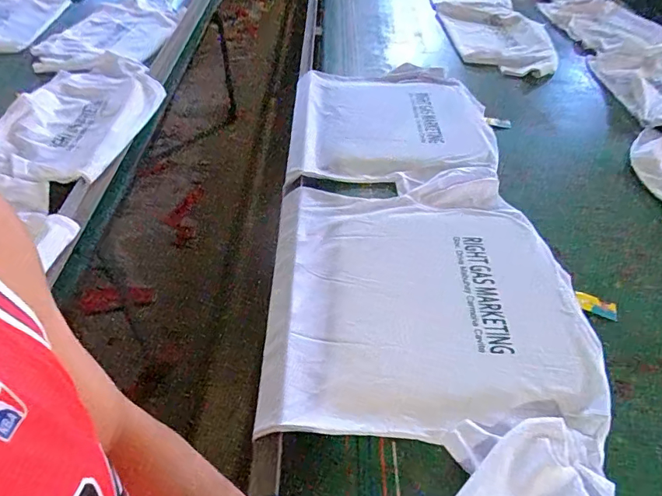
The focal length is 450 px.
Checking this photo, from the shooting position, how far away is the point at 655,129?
1.112 m

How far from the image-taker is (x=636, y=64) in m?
1.392

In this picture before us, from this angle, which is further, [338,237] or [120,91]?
[120,91]

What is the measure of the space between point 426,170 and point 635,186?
0.473 m

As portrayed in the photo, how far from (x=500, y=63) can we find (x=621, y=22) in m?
0.635

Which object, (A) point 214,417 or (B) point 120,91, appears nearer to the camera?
(A) point 214,417

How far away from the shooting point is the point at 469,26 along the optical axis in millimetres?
1585

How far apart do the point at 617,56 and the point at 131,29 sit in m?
1.651

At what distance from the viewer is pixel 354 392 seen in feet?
2.103

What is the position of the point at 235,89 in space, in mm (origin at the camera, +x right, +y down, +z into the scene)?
(-507, -847, 2408)

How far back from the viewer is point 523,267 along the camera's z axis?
0.787m

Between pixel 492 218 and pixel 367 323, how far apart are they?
0.368m

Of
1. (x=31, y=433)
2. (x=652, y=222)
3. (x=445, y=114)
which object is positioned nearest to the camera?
(x=31, y=433)

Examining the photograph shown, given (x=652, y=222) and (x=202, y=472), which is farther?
(x=652, y=222)

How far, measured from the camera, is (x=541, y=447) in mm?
559

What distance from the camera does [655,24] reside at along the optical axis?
4.962 ft

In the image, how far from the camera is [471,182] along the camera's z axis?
0.965 m

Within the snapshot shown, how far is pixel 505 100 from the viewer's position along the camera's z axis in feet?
4.196

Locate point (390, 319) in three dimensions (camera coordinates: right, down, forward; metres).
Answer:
(0.098, 0.116, 0.729)

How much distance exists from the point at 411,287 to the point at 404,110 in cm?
59.8

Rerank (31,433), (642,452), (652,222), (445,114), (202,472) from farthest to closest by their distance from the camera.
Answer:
1. (445,114)
2. (652,222)
3. (642,452)
4. (202,472)
5. (31,433)

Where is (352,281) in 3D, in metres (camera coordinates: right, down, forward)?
(0.039, 0.059, 0.784)

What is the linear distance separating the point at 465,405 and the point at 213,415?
2.004 feet
